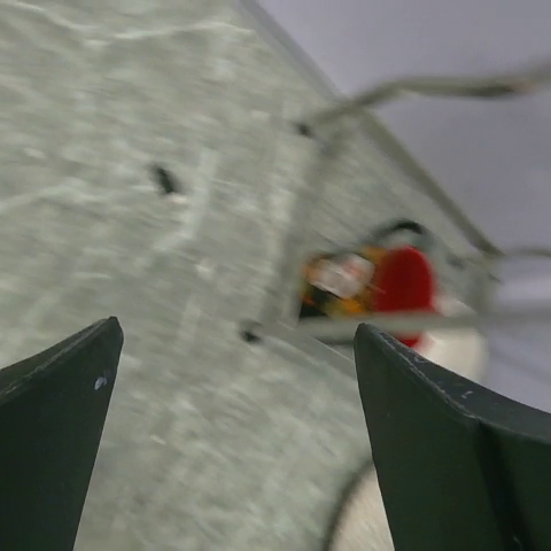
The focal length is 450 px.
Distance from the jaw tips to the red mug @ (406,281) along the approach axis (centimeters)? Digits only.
21.5

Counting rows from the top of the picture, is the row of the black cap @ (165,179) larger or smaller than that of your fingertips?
smaller

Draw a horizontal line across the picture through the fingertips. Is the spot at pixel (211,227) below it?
no

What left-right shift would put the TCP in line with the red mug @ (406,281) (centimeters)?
right by 16.0

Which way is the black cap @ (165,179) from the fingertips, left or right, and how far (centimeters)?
left by 8.2

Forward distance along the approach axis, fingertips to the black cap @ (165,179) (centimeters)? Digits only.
26.0

